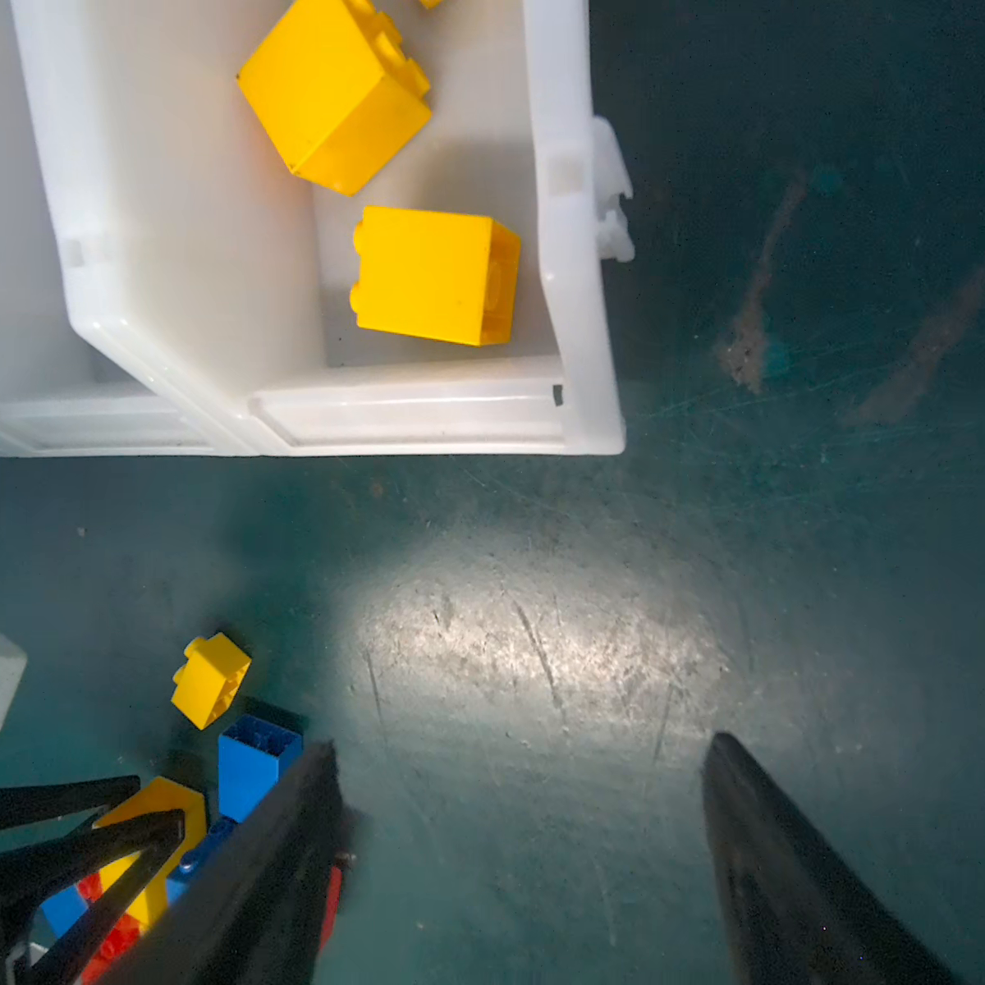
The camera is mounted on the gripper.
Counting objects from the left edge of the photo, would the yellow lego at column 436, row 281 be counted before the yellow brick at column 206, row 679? no
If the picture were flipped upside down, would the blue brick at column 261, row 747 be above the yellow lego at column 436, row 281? yes
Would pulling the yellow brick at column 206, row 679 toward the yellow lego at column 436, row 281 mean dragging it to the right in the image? yes
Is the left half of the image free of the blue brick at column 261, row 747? no
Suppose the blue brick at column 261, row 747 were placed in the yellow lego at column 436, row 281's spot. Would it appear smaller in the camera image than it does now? no
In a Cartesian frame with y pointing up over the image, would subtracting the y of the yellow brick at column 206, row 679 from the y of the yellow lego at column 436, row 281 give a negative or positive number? positive
